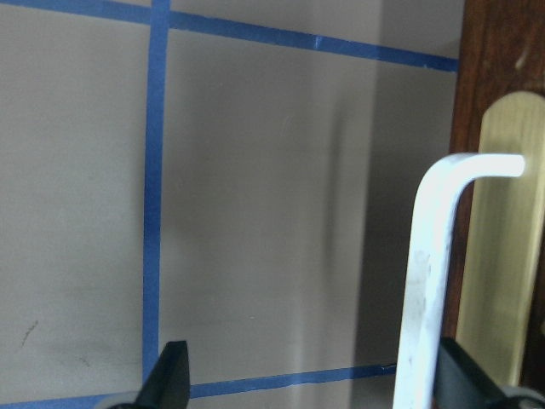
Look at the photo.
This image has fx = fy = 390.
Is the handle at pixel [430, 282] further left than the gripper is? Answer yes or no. No
